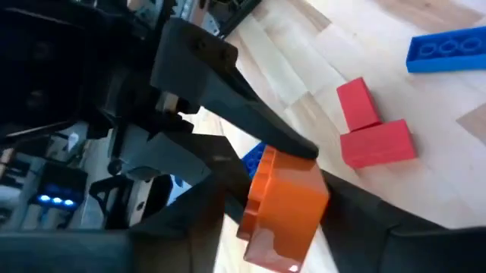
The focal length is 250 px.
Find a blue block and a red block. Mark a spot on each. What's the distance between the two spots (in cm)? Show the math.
Blue block: pixel (448, 51), depth ≈ 22.9 cm
Red block: pixel (375, 145), depth ≈ 23.0 cm
Gap across the image ≈ 11.1 cm
Depth gap = 23.0 - 22.9 = 0.1 cm
Straight-line distance = √(gap across the image² + depth gap²) = √(11.1² + 0.1²) = 11.1 cm
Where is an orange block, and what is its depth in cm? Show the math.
Position in the image: (289, 193)
Opposite edges: (248, 200), (318, 223)
Apparent span = √((318 - 248)² + (223 - 200)²) = 74 px
True span ≈ 2.4 cm
Depth = focal length × true span / apparent span = 250 × 2.4 / 74 = 8.1 cm
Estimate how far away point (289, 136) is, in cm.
10.5
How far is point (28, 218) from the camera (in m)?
2.869
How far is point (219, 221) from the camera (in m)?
0.092
